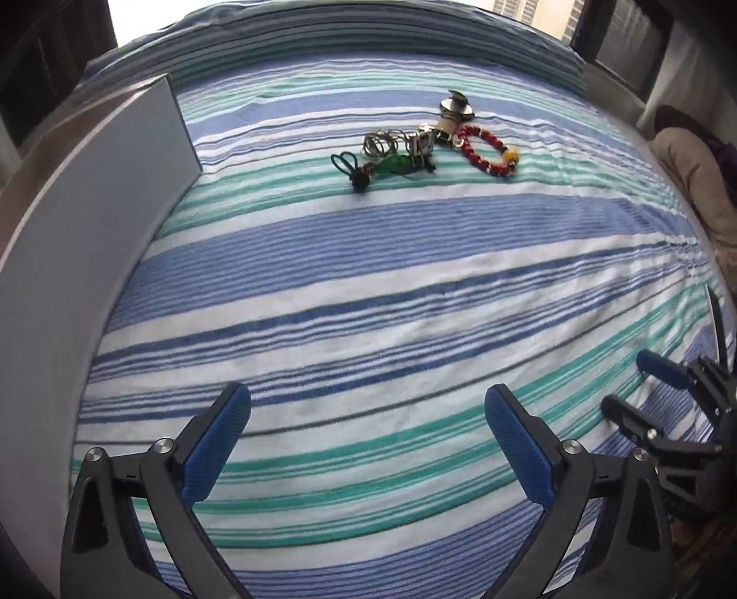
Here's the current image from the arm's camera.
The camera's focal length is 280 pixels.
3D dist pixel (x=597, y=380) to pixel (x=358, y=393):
15.8 centimeters
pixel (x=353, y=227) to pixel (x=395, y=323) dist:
6.8 centimeters
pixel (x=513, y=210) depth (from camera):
19.1 centimeters
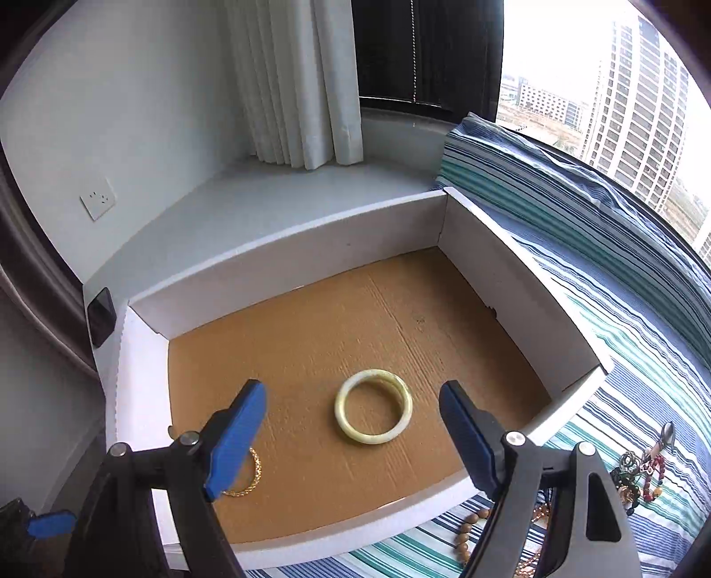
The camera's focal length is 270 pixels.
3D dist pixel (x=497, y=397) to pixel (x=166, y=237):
68.9 centimeters
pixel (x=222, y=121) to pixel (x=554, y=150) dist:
85.3 centimeters
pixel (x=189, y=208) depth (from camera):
57.0 centimeters
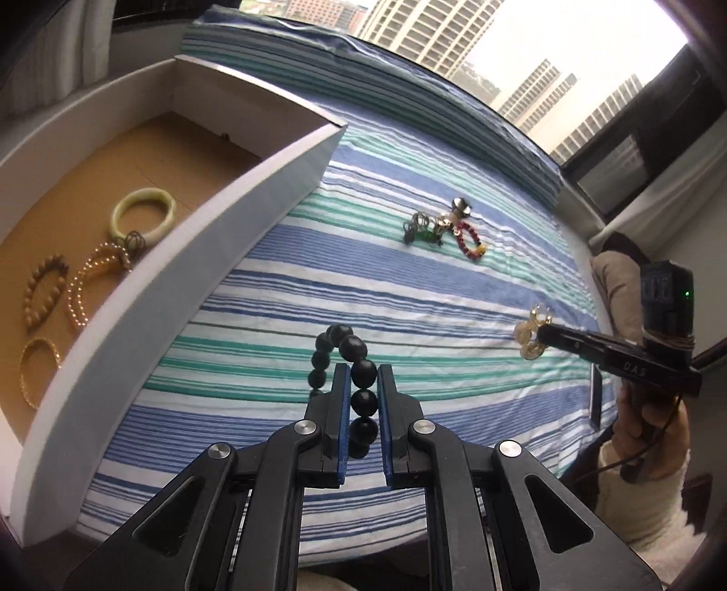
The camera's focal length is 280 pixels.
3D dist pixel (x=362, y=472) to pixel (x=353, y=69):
67.4 centimeters
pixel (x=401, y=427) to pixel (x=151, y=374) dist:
20.6 centimeters
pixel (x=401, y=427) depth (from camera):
7.6 centimeters
